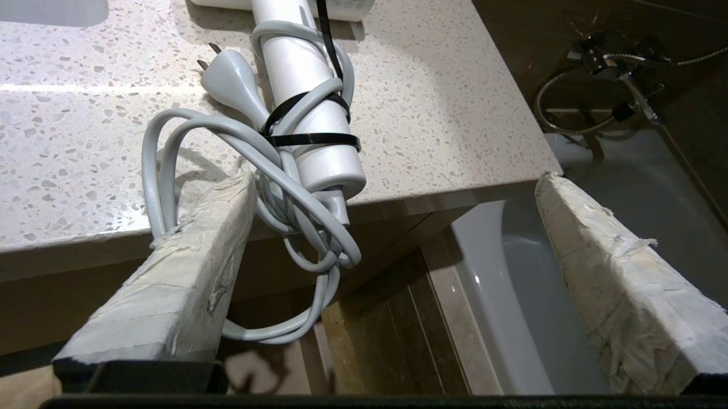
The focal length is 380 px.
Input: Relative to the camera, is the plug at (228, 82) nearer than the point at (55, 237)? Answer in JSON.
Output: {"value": false}
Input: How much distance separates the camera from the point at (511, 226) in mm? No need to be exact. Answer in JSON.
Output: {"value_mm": 629}
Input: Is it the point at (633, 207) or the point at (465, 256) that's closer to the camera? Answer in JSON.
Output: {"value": "point at (465, 256)"}
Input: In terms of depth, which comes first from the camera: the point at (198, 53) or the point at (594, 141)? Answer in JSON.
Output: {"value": "point at (198, 53)"}
